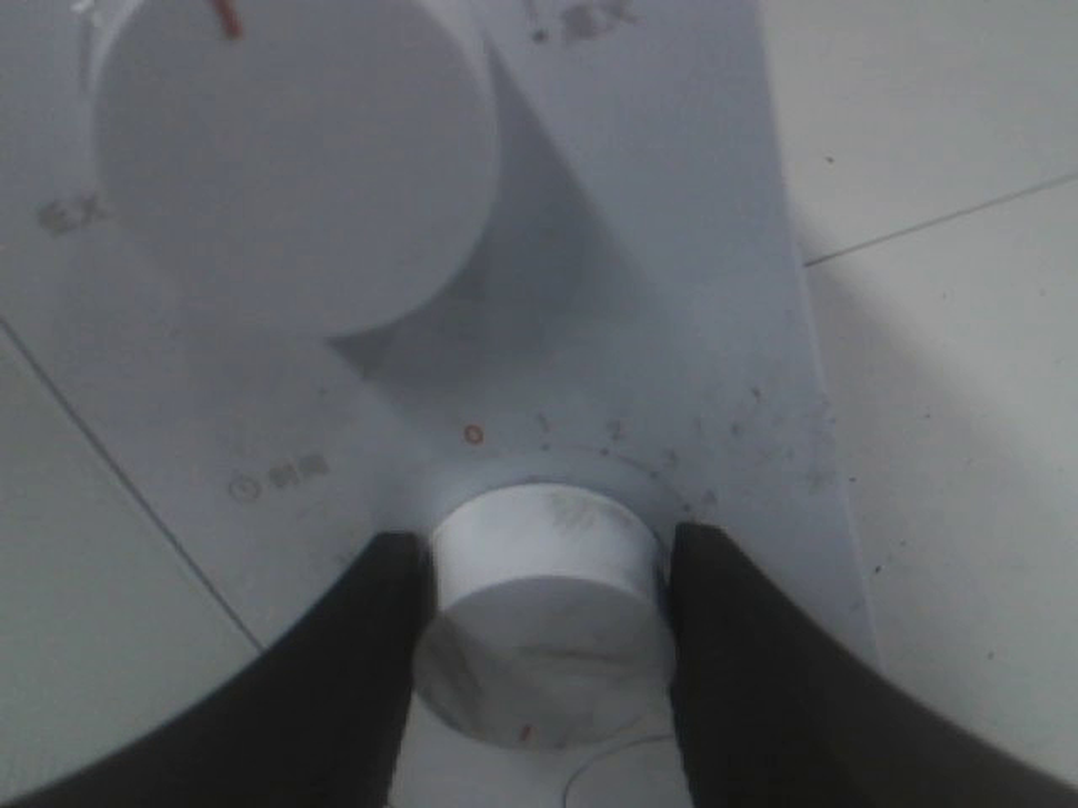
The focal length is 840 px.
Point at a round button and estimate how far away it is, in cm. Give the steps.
Location: (297, 152)
Endpoints: (98, 167), (497, 167)
Apparent span = 497 - 98 = 399 px
Actual span ≈ 3.7 cm
Distance from the camera = focal length × actual span / apparent span = 840 × 3.7 / 399 = 7.8 cm
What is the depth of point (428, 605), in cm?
11.0
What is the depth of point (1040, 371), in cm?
29.0
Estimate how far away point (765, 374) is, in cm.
11.7
